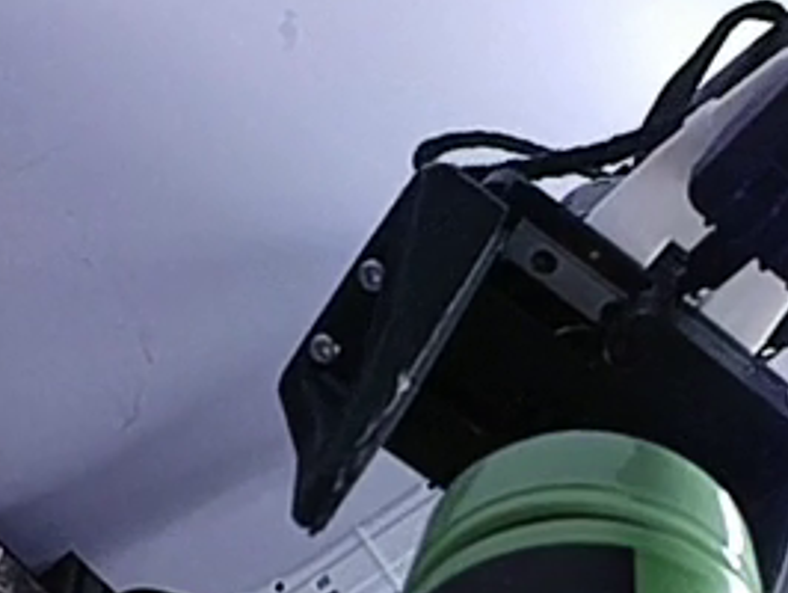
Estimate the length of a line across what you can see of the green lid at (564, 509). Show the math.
True size ≈ 3.8 cm
Endpoints: (438, 506), (737, 514)
Apparent size = √((737 - 438)² + (514 - 506)²) = 299 px
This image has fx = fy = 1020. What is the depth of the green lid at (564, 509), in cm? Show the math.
Depth = focal length × true size / apparent size = 1020 × 3.8 / 299 = 13.0 cm
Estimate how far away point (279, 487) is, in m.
0.815
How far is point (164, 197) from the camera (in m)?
0.681
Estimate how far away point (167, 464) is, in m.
0.772
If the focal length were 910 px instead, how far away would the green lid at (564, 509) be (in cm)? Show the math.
Depth = focal length × true size / apparent size = 910 × 3.8 / 299 = 11.6 cm
